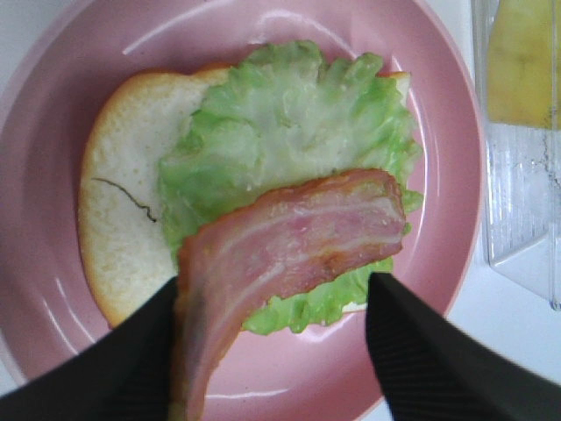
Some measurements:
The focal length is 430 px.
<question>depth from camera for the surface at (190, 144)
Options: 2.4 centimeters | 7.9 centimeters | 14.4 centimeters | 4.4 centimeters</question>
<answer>14.4 centimeters</answer>
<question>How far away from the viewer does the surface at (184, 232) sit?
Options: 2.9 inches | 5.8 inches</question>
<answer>5.8 inches</answer>
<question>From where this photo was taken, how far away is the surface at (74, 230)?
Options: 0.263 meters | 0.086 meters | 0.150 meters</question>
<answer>0.150 meters</answer>
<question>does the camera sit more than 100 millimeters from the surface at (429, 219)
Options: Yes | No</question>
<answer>Yes</answer>
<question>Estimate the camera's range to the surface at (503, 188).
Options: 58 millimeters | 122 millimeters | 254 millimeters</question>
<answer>254 millimeters</answer>
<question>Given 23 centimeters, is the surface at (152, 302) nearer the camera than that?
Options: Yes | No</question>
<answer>Yes</answer>
